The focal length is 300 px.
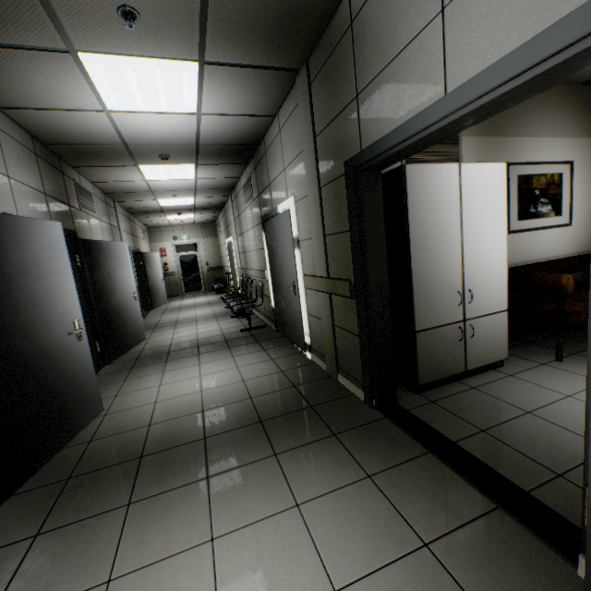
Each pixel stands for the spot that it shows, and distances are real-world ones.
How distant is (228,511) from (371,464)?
0.97 meters

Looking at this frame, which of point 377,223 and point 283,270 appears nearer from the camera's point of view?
point 377,223

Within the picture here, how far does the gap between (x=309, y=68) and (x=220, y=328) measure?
5069mm

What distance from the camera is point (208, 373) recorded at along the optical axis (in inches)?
158

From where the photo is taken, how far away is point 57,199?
417 cm

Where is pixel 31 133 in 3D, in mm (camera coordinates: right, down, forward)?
(-3236, -1989, 3627)

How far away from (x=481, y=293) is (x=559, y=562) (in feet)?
7.06

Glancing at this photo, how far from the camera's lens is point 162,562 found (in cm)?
153

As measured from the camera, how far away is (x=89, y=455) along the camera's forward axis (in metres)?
2.51

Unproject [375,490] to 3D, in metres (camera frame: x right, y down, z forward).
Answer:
(0.49, 1.20, 1.82)

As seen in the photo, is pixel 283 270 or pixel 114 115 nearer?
pixel 114 115

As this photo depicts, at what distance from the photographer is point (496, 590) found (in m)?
1.25

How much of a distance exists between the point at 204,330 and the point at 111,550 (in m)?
5.10

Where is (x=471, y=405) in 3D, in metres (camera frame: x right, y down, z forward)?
(1.53, 0.96, 2.58)

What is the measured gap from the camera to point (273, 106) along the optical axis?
144 inches

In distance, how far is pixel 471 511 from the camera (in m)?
1.61

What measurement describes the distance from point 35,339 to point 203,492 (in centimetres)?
189

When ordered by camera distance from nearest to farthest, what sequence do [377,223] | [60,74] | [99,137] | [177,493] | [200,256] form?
[177,493] → [377,223] → [60,74] → [99,137] → [200,256]

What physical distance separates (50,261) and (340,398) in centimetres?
304

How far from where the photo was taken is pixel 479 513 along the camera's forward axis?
1.59 m

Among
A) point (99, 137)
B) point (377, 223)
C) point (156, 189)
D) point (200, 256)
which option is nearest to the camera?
point (377, 223)

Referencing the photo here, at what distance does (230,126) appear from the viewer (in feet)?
13.4

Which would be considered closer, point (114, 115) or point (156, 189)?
point (114, 115)
